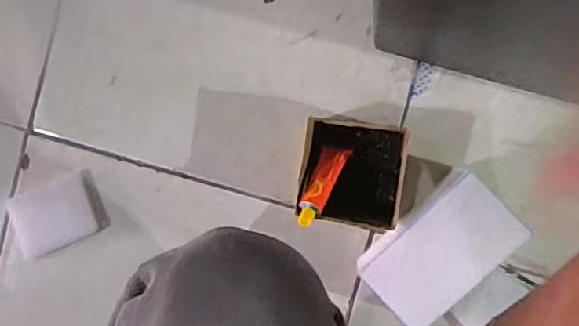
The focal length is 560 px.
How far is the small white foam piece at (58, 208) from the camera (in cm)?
62.2
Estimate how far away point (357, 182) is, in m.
0.510
